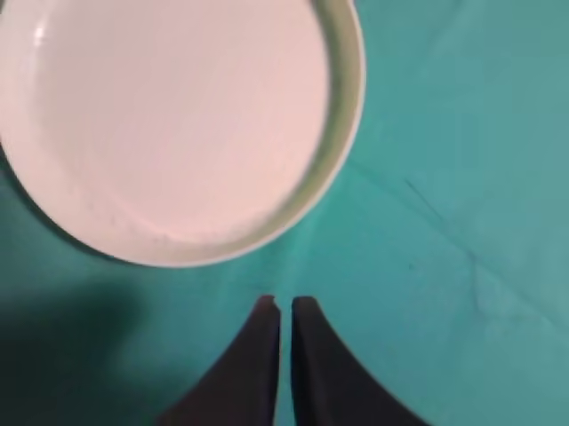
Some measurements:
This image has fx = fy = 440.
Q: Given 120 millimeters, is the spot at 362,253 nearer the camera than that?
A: no
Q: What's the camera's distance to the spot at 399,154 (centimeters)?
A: The camera is 23.8 centimeters from the spot at 399,154.
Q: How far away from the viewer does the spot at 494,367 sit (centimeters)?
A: It's roughly 24.0 centimeters from the lens.
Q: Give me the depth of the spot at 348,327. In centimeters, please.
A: Its depth is about 23.7 centimeters.
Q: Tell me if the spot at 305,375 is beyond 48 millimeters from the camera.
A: yes
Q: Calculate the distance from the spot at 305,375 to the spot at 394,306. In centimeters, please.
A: Estimated: 16.0 centimeters.
